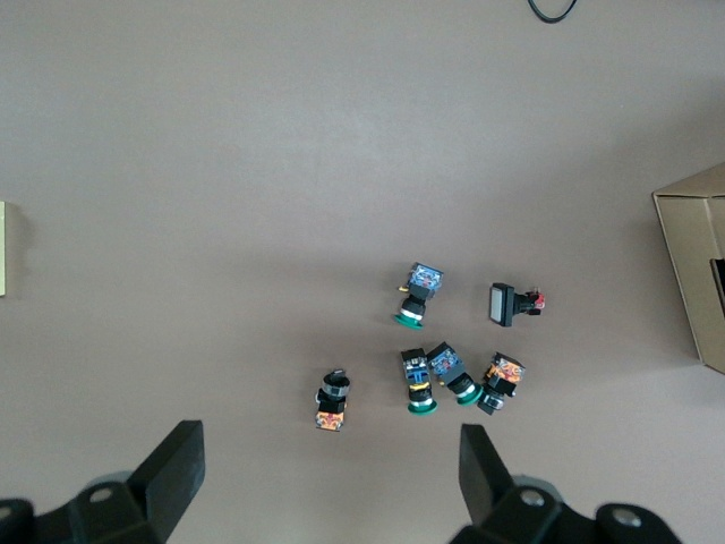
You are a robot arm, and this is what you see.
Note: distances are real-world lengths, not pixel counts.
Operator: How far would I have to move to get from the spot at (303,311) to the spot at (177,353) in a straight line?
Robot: They're about 17.7 centimetres apart.
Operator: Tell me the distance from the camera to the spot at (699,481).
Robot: 62.3 centimetres from the camera.
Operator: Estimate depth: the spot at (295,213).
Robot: I'd estimate 54.6 centimetres.
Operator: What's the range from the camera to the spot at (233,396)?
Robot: 58.8 centimetres or so.
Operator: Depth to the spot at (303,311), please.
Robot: Depth: 56.9 centimetres.
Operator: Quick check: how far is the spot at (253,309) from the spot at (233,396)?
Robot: Approximately 12.4 centimetres.
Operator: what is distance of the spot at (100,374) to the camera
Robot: Approximately 57.9 centimetres.
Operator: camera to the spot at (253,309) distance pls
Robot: It's 56.7 centimetres away.
